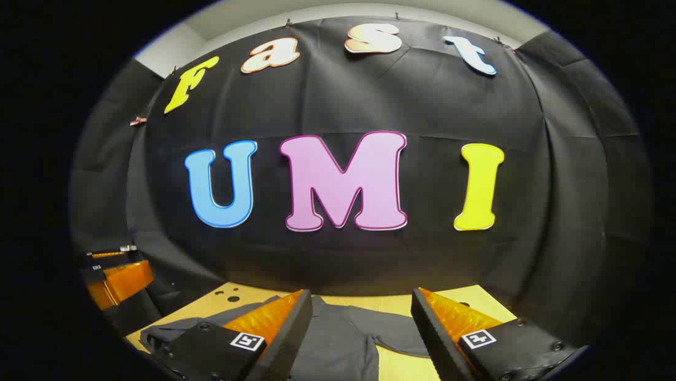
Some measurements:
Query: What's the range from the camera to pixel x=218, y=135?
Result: ~601mm
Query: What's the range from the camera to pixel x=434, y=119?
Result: ~548mm
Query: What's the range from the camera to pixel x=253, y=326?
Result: ~79mm
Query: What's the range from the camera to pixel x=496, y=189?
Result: ~540mm
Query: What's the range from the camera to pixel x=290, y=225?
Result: ~634mm
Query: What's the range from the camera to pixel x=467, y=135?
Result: ~537mm
